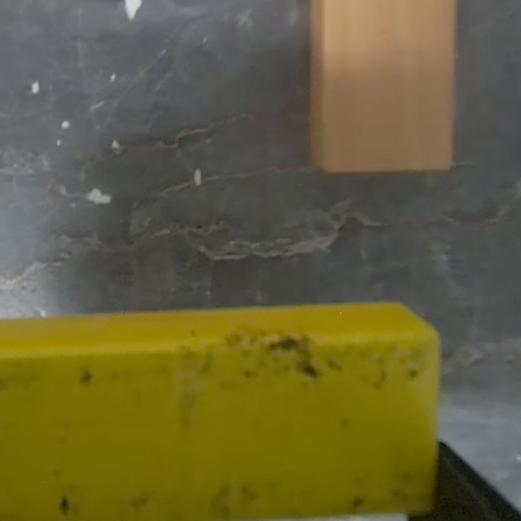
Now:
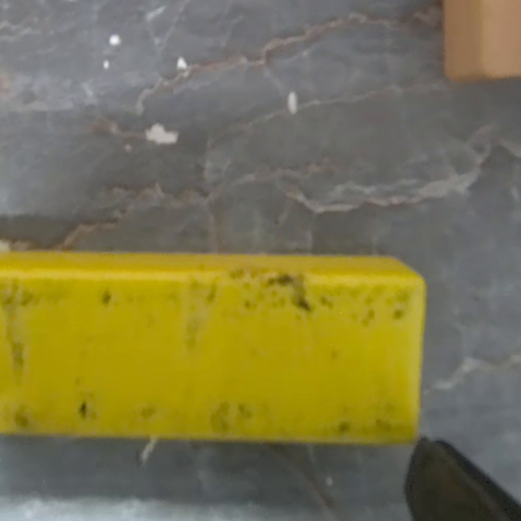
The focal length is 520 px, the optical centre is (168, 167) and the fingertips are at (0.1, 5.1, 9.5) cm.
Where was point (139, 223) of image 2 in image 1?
[81, 262]
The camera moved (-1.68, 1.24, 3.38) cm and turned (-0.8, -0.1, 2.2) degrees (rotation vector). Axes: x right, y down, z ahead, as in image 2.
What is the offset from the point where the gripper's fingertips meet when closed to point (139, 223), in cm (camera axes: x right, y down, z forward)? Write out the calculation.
Match in image 1: (81, 262)
Lens distortion: small
With the camera's turn undone = (81, 262) rotated by (0.8, 0.1, -2.2) degrees = (86, 258)
Parallax in x = 86 - 139 = -53 px
Pixels from centre = 86 - 168 = -82 px
Depth = (focal length · move right - pixels from centre · move ahead) / parallax = (520 · (-1.68) - (-82) · 3.38) / (-53) = (-873.6 - (-277.16)) / (-53) = -596.44 / (-53) = 11.3 cm
Right of the camera = (x - centre x) · depth / focal length = (139 - 168) · 11.3 / 520 = -0.6 cm
Down from the camera = (y - centre y) · depth / focal length = (223 - 167) · 11.3 / 520 = 1.2 cm
From the fingertips = (right, down, depth) - fingertips = (-0.6, 1.2, 11.3) - (0.1, 5.1, 9.5) = (-0.7, -3.9, 1.8) cm
Is that point where the fingertips would close? no
